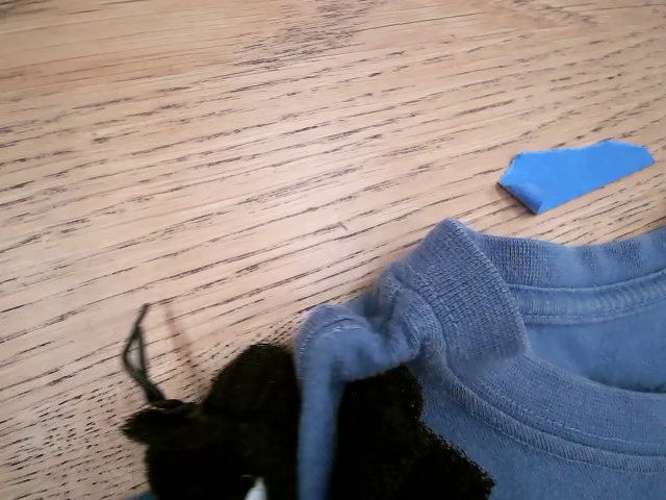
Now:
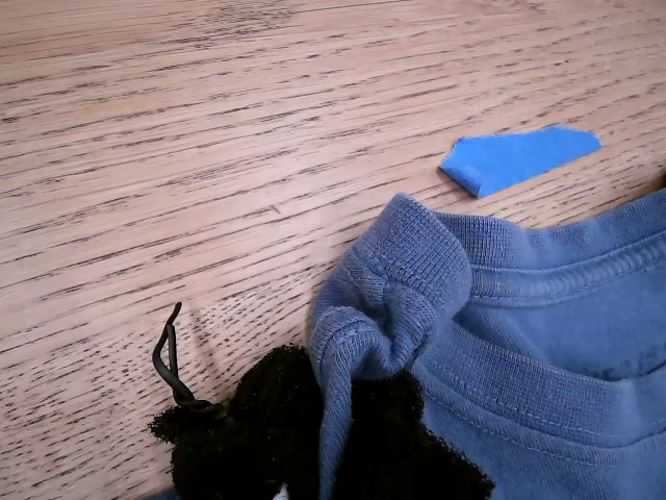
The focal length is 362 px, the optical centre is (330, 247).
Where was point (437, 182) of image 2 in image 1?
[496, 198]
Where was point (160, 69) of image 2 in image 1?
[235, 90]
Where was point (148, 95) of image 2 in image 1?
[224, 116]
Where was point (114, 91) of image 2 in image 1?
[195, 112]
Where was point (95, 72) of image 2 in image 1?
[176, 93]
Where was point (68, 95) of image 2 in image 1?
[152, 116]
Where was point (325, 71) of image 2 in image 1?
[387, 89]
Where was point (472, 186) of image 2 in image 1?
[533, 203]
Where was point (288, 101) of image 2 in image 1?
[353, 119]
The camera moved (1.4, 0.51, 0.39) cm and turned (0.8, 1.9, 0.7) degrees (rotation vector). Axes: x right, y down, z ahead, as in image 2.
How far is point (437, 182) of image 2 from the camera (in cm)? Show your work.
In image 1: (496, 198)
Lens distortion: small
Without the rotation = (496, 198) rotated by (-0.8, -1.9, -0.7) degrees = (481, 202)
Parallax in x = 481 - 437 = 44 px
Pixels from centre = 481 - 330 = 151 px
Depth = (focal length × move right - pixels from centre × move ahead) / parallax = (362 × 1.4 - 151 × 0.39) / 44 = (506.8 - 58.89) / 44 = 447.91 / 44 = 10.2 cm
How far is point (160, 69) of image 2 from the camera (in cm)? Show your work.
In image 1: (235, 90)
Lens distortion: small
Without the rotation = (235, 90) rotated by (-0.8, -1.9, -0.7) degrees = (221, 96)
Parallax in x = 221 - 160 = 61 px
Pixels from centre = 221 - 330 = -109 px
Depth = (focal length × move right - pixels from centre × move ahead) / parallax = (362 × 1.4 - (-109) × 0.39) / 61 = (506.8 - (-42.51)) / 61 = 549.31 / 61 = 9.0 cm
